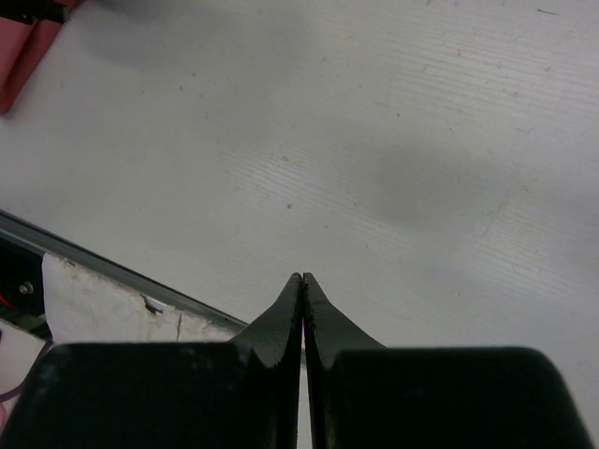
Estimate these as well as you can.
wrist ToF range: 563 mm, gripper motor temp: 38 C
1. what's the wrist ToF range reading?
563 mm
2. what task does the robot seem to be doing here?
No clear task is visible; the gripper is just over a mostly empty surface.
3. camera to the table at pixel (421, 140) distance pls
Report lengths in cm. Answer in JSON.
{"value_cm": 23.7}
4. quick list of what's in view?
pale scuffed tabletop, black gripper, reddish item at the top left corner, clutter past the table edge
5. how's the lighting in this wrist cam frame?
It's fairly dim, with soft shadows on the pale surface.
